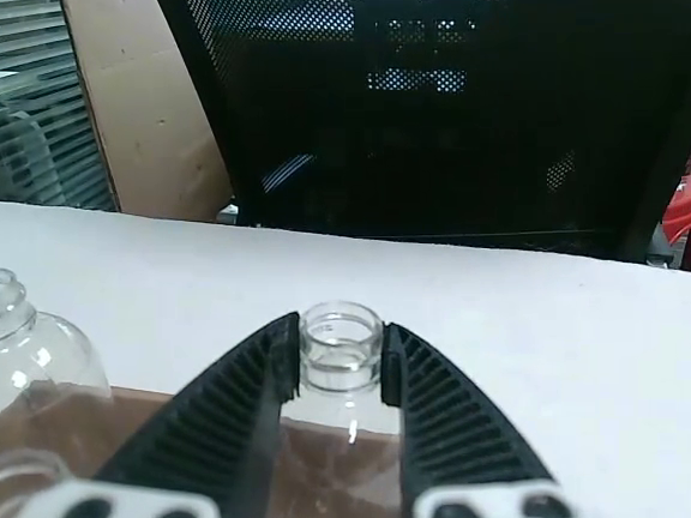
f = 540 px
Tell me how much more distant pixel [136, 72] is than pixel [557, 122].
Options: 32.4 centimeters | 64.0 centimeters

64.0 centimeters

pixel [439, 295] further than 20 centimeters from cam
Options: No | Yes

Yes

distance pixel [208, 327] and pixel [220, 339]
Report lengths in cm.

1.4 centimeters.

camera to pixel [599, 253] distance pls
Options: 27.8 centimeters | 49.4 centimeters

49.4 centimeters

